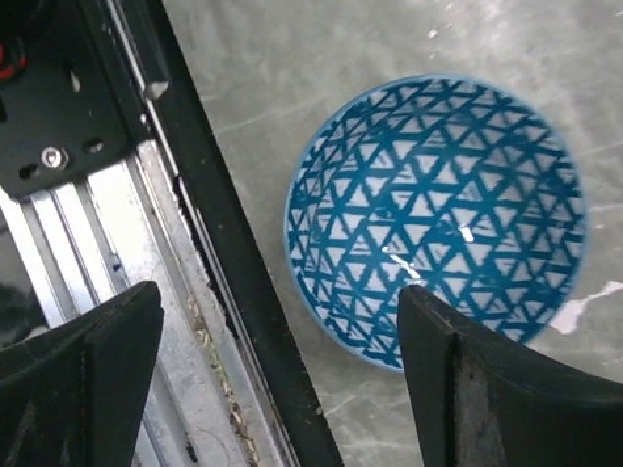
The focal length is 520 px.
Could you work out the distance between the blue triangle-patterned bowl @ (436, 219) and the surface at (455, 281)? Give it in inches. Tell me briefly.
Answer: Somewhere around 1.2in.
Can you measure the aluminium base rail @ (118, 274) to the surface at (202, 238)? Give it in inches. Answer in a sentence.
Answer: My estimate is 1.9in.
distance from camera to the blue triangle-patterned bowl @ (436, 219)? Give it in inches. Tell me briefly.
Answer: Around 9.6in.
